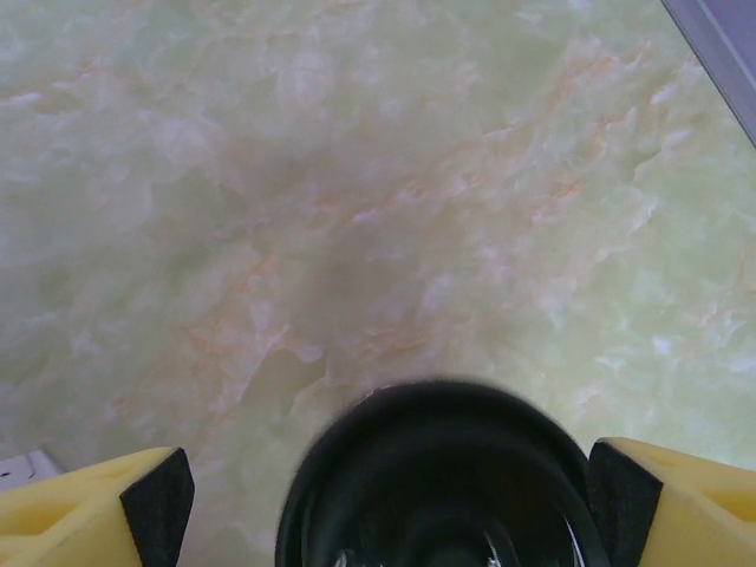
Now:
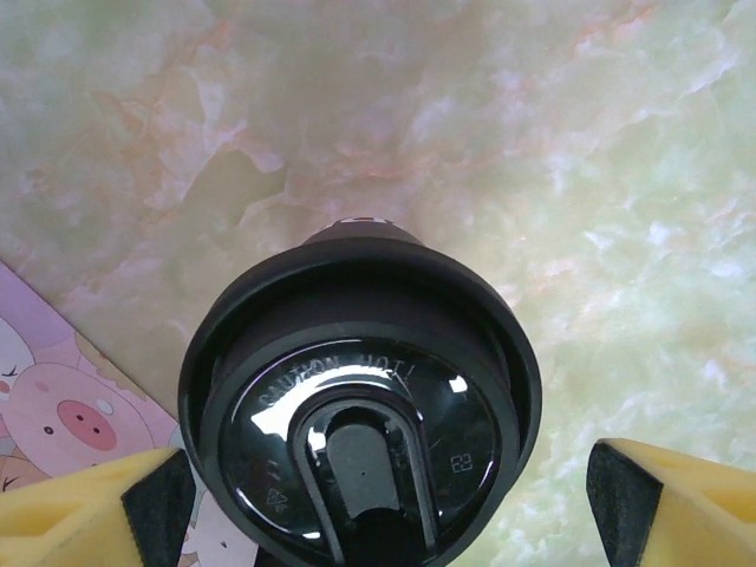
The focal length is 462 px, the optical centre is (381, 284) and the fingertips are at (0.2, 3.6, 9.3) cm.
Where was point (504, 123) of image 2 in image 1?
[496, 283]
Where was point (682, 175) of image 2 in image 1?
[658, 292]
